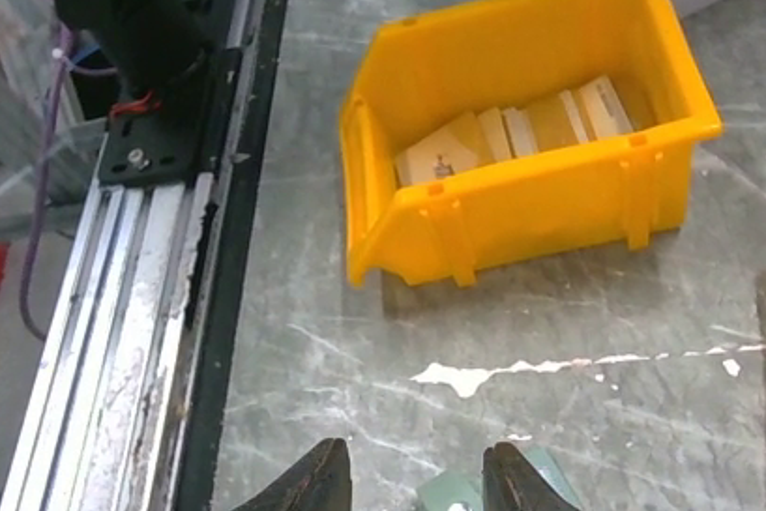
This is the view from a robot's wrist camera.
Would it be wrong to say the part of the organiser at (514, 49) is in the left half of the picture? Yes.
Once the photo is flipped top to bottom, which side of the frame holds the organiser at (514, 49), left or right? Right.
